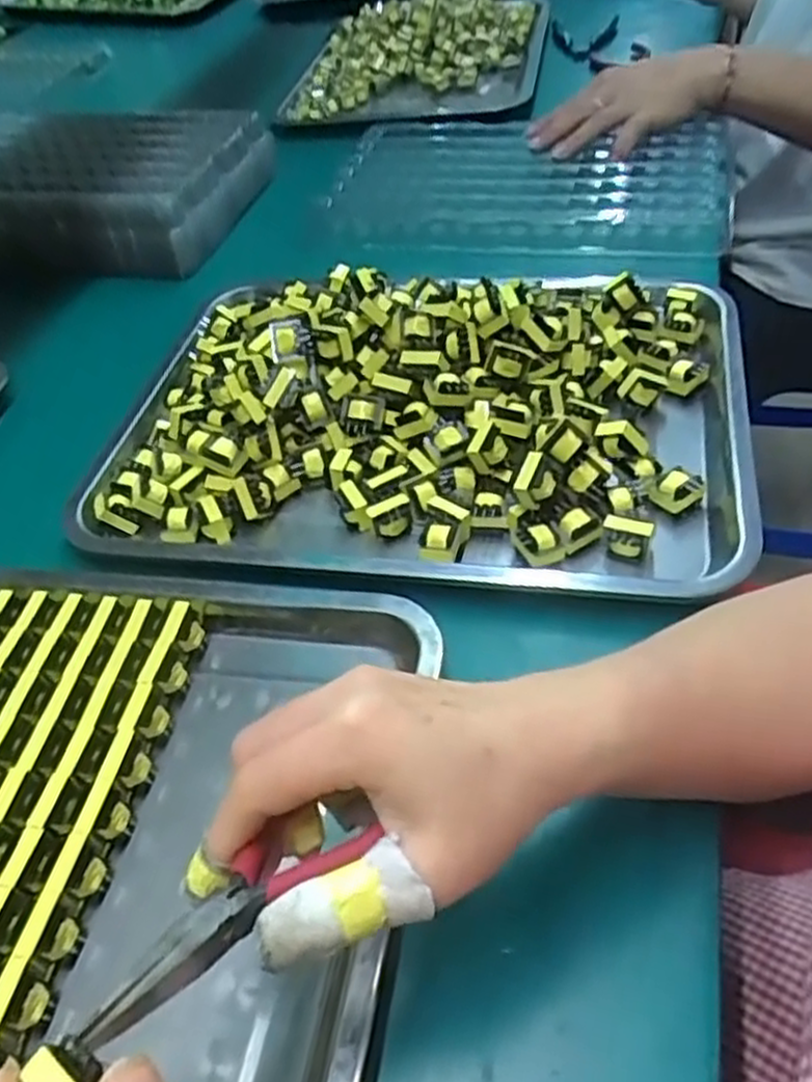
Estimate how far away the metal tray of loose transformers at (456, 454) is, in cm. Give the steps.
Opposite edges: (82, 484), (764, 537)
True span: about 42.0 cm
Span in the image = sqrt((764 - 82)^2 + (537 - 484)^2) = 684 px
Focal length: about 820 px
Distance from the camera = focal length * true span / span in the image = 820 * 42.0 / 684 = 50.4 cm
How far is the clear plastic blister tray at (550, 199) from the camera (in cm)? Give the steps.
Opposite edges: (332, 186), (730, 186)
True span: about 35.7 cm
Span in the image = 730 - 332 = 398 px
Distance from the camera = focal length * true span / span in the image = 820 * 35.7 / 398 = 73.6 cm
